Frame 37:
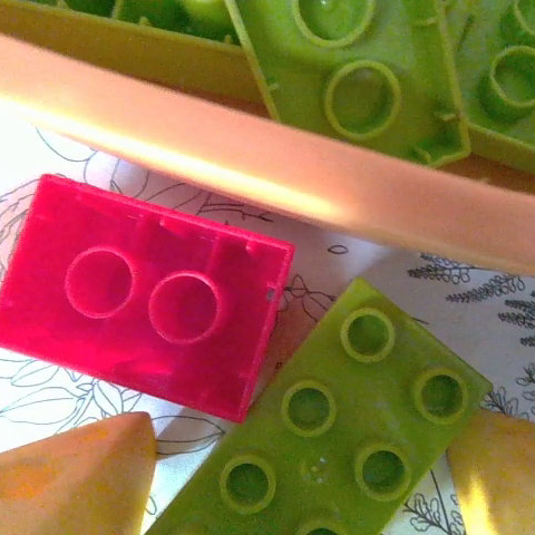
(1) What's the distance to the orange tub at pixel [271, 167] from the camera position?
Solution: ~1.3 inches
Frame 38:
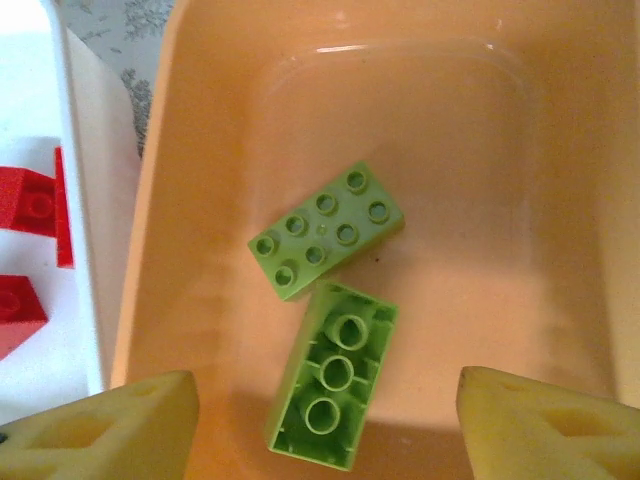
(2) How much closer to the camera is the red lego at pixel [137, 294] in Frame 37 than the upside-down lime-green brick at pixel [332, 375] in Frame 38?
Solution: 2.7 inches
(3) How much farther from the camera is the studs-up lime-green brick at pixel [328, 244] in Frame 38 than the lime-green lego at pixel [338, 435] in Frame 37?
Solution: 3.4 inches
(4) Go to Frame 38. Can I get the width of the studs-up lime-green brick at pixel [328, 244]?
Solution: ~1.2 inches
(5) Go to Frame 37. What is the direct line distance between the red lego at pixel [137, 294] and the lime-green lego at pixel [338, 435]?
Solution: ~1.7 inches
